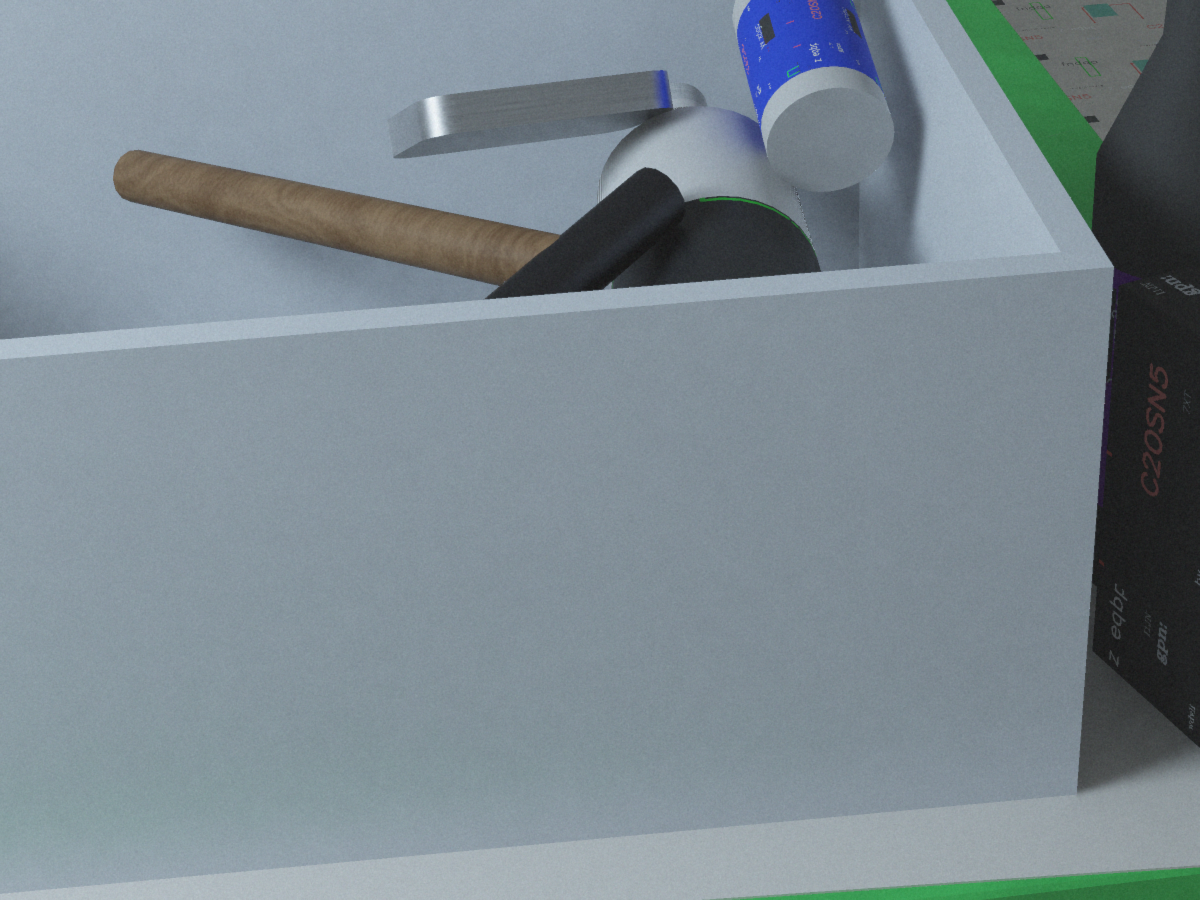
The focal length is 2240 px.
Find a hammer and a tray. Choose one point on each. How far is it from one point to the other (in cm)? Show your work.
Hammer: pixel (418, 227), depth ~ 91.5 cm
Tray: pixel (528, 113), depth ~ 93.7 cm
Gap across the image ~ 6.7 cm
Depth gap = 93.7 - 91.5 = 2.2 cm
Straight-line distance = sqrt(gap across the image**2 + depth gap**2) = sqrt(6.7**2 + 2.2**2) = 7.1 cm
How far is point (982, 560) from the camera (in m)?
0.783
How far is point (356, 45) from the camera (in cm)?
107.3
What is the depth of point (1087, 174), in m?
1.324
